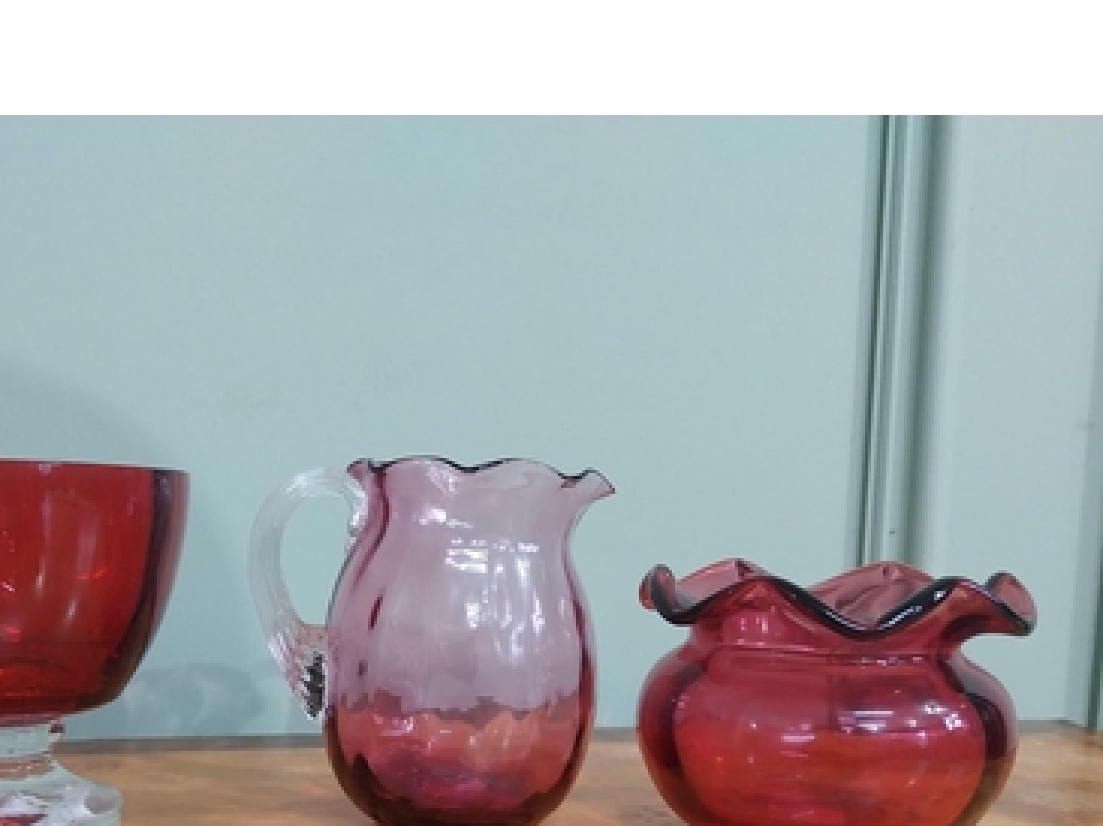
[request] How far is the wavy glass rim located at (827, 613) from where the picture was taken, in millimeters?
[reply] That's 460 mm.
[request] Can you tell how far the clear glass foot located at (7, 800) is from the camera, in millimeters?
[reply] It's about 505 mm away.
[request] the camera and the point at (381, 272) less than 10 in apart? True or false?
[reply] false
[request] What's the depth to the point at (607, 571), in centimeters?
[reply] It's roughly 75.4 cm from the lens.
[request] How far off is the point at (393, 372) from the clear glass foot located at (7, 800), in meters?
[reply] About 0.282 m.
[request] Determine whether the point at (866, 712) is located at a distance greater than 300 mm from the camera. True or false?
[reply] true
